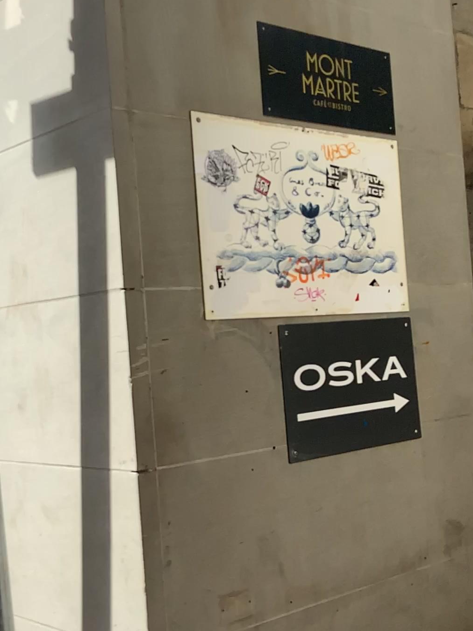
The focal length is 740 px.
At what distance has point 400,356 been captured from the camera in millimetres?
2434

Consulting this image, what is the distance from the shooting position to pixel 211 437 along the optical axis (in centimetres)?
199

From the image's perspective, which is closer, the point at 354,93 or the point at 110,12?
the point at 110,12

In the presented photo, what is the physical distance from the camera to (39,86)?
2.11 meters

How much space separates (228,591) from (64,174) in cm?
121

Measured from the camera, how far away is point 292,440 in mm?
2145

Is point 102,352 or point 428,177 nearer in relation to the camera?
point 102,352

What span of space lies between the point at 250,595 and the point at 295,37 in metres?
1.63

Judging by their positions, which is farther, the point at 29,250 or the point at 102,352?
the point at 29,250

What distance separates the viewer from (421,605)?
241 centimetres

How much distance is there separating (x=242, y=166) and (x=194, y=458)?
82 cm

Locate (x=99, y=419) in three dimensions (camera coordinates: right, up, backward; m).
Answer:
(-0.36, -0.27, -1.97)

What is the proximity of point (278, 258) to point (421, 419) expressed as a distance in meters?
0.77

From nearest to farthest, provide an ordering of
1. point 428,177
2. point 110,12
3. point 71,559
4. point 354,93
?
point 110,12, point 71,559, point 354,93, point 428,177

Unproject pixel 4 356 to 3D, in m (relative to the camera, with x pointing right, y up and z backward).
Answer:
(-0.70, -0.12, -2.26)

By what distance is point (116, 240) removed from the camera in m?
1.91

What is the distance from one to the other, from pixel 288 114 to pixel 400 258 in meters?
0.61

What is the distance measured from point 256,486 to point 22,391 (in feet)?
2.44

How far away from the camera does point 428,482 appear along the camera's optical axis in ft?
8.09

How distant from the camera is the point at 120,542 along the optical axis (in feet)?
6.20

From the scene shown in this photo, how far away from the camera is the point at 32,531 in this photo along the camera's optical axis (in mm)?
2178

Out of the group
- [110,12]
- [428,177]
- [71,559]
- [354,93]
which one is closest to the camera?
[110,12]

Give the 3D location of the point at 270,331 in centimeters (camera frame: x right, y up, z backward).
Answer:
(10, -5, -213)
